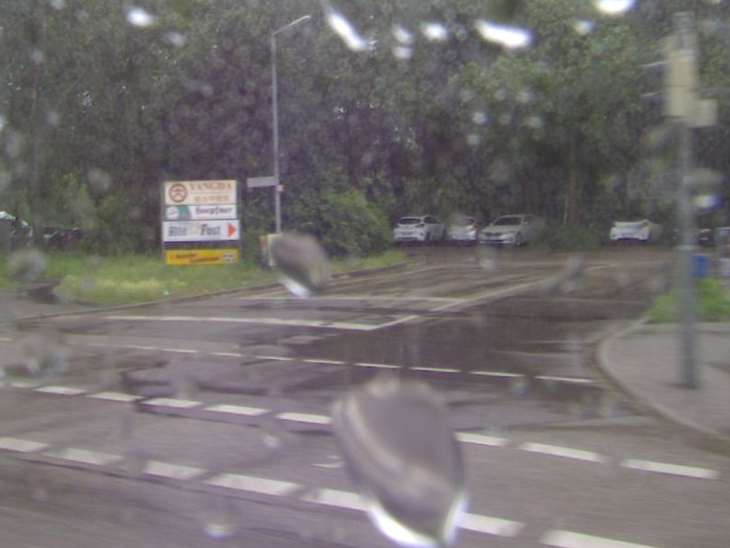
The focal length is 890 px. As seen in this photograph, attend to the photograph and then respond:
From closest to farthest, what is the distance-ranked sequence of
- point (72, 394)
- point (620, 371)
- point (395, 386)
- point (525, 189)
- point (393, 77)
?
point (72, 394)
point (395, 386)
point (620, 371)
point (393, 77)
point (525, 189)

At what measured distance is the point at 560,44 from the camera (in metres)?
40.5

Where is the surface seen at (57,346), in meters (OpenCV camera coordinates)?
(-4.20, 0.96, 11.94)

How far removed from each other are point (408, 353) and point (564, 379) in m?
2.29

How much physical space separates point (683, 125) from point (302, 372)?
446 cm

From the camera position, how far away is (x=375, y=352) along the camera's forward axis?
10.9 m

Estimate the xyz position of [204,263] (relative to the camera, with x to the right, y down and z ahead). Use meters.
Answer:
(-4.67, -0.28, 25.52)

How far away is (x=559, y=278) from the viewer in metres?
22.4

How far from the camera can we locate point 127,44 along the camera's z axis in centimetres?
3712

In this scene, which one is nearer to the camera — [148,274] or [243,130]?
[148,274]

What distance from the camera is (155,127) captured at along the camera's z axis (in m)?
33.4

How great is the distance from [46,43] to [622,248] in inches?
1016

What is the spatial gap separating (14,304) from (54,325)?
4415mm

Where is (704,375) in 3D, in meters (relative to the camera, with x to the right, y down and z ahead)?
(3.22, 0.92, 8.97)

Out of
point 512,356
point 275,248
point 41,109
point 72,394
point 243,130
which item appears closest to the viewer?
point 72,394

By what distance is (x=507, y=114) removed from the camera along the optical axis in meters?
41.6

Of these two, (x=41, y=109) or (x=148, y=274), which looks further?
(x=41, y=109)

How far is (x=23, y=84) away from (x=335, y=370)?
3451cm

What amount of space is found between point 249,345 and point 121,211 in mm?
24792

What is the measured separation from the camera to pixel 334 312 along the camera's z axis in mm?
15778

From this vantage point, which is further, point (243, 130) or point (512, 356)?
point (243, 130)

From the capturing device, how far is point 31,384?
29.3 feet

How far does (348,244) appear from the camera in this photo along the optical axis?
102 feet
